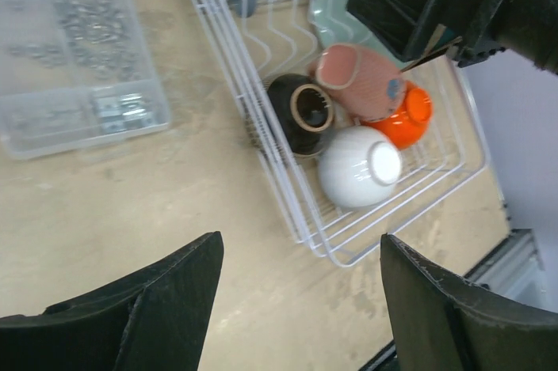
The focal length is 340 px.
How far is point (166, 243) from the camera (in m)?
0.369
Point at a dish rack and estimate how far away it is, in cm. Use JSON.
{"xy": [265, 44], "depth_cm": 45.3}
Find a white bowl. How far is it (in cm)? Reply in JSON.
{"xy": [361, 159], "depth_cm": 41.6}
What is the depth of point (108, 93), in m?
0.319
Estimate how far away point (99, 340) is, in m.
0.063
